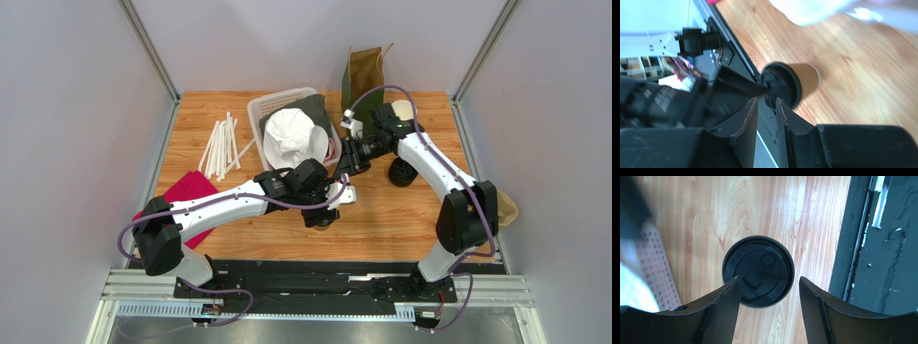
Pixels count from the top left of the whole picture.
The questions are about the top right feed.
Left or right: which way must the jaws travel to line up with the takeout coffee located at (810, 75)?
Right
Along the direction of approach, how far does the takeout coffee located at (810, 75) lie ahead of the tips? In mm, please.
99 millimetres
